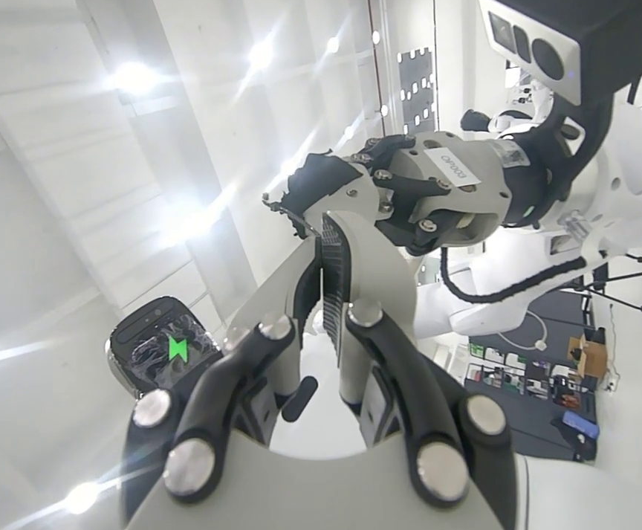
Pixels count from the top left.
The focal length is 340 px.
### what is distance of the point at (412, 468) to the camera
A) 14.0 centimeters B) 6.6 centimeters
B

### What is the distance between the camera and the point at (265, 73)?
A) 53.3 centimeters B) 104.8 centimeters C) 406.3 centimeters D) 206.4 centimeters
C

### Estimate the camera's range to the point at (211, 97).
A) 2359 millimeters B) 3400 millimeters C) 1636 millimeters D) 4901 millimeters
B

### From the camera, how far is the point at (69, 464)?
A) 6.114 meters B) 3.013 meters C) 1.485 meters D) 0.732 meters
B

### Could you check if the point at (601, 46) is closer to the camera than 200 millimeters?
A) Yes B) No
A

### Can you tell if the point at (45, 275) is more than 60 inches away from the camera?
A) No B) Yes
B

